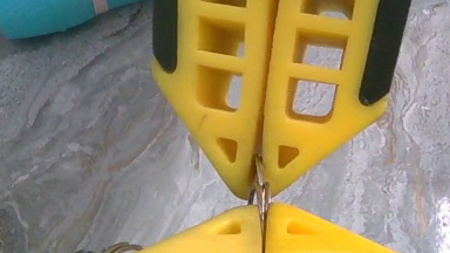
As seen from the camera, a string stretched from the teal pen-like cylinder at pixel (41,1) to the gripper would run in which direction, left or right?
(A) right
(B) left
A
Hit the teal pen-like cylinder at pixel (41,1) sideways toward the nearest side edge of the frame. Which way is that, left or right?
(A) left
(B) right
A
